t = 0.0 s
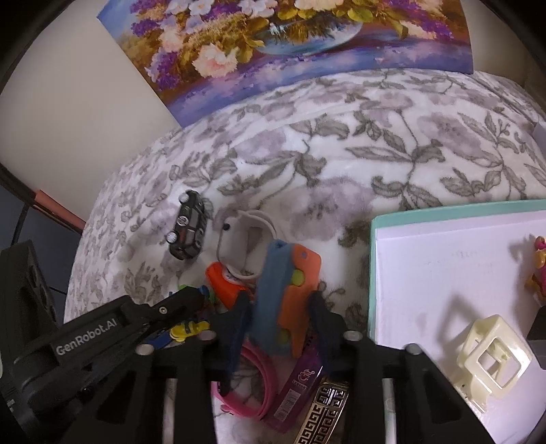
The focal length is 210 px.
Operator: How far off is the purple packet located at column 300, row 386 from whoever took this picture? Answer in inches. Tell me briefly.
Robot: 4.3 in from the camera.
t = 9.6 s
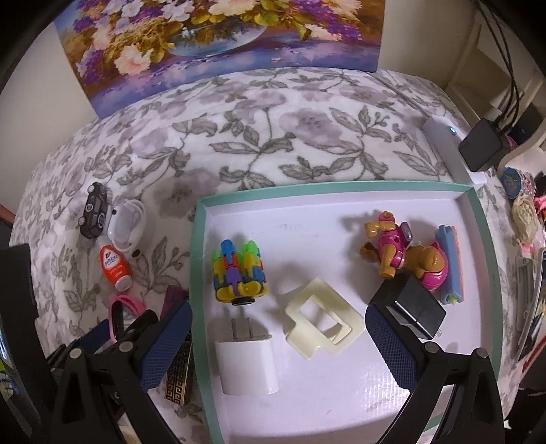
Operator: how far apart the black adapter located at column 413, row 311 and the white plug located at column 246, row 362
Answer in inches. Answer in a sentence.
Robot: It's about 4.7 in.
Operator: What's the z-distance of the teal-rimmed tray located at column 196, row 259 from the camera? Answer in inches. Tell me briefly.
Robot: Estimated at 6.0 in.
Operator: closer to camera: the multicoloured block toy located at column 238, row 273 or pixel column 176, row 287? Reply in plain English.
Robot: The multicoloured block toy located at column 238, row 273, I think.
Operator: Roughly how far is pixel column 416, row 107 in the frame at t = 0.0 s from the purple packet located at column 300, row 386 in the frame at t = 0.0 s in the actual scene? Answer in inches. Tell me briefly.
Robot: Roughly 11.3 in in a straight line.
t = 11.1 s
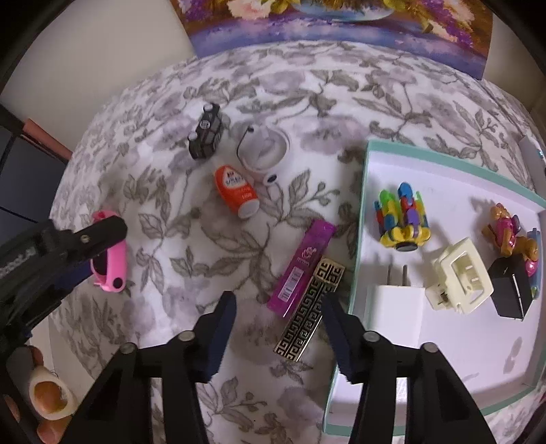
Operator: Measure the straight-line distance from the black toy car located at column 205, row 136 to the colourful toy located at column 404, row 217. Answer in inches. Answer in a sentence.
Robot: I get 7.8 in.
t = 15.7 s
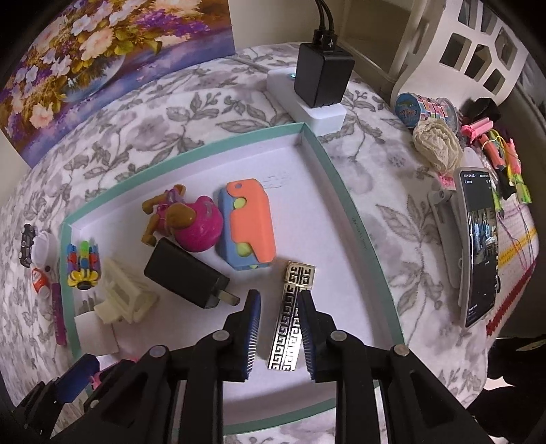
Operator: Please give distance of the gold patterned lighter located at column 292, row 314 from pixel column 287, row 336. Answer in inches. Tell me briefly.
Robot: About 0.6 in.
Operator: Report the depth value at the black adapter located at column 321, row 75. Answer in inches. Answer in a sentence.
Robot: That's 5.5 in.
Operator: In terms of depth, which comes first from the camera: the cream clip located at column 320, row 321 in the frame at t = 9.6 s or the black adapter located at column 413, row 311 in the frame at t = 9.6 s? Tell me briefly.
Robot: The black adapter, by the look of it.
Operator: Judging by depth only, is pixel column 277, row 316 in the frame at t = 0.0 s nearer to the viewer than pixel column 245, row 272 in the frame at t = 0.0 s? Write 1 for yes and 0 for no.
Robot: 1
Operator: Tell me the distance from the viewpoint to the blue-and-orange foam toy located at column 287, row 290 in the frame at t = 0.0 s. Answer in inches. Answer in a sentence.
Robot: It's roughly 4.5 in from the lens.
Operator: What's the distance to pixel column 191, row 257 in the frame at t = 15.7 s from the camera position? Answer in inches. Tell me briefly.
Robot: Depth: 5.0 in.
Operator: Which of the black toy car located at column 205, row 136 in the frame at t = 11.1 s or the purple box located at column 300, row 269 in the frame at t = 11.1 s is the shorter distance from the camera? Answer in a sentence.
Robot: The nearer one is the purple box.
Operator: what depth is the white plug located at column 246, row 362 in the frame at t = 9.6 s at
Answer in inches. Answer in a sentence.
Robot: The white plug located at column 246, row 362 in the frame at t = 9.6 s sits about 4.9 in away.
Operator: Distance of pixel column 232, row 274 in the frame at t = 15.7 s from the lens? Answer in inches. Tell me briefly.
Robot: Around 6.4 in.
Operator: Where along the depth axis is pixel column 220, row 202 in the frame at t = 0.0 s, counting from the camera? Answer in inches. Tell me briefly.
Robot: Around 8.5 in.
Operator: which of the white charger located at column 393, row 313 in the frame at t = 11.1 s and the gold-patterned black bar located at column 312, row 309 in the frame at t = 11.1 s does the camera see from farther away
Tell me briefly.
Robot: Probably the gold-patterned black bar.
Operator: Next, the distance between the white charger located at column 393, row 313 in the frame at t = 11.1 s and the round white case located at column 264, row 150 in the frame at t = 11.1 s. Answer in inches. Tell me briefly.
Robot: About 7.2 in, straight-line.
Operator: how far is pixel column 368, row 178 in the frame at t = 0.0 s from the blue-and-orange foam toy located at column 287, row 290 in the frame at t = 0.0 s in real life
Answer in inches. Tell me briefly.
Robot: About 4.5 in.
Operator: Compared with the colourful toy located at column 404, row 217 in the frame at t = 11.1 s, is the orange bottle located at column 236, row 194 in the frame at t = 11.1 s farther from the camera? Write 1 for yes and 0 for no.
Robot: 1
